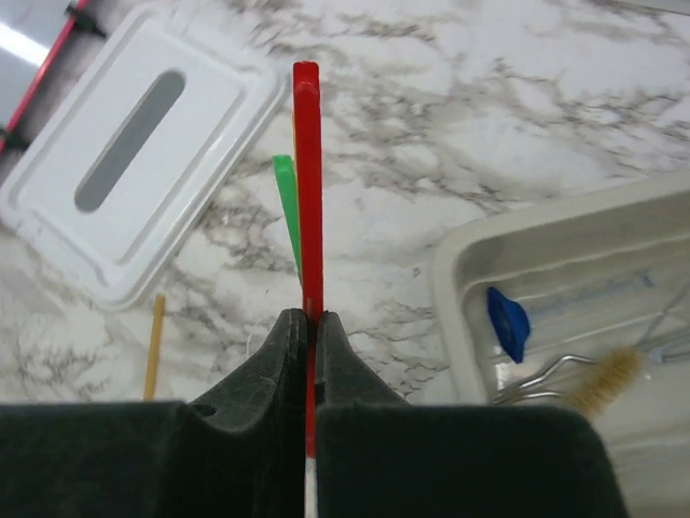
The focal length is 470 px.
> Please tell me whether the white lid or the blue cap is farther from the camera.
white lid
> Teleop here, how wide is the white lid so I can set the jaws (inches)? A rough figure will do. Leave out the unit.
11
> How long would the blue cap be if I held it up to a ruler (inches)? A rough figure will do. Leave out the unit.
2
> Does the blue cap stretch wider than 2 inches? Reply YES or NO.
NO
